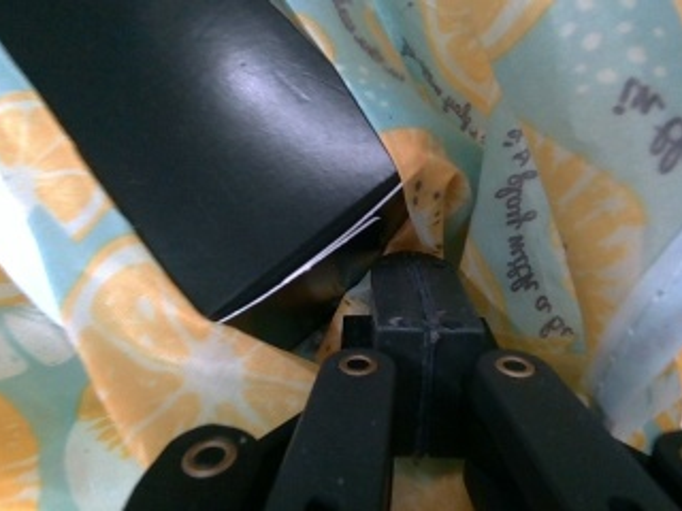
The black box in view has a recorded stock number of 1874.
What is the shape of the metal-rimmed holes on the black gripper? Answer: Round
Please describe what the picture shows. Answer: A black box with a white edge lies among crumpled, light blue-green sheeting printed with orange citrus slices and dark lettering, with a black gripper in the foreground.
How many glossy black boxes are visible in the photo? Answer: One
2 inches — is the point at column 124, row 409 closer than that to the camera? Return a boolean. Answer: False
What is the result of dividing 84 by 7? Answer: 12
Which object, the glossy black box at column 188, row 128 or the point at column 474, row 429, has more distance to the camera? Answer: The glossy black box at column 188, row 128
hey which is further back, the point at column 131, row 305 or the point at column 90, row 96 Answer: The point at column 90, row 96
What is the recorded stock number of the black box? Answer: 1874
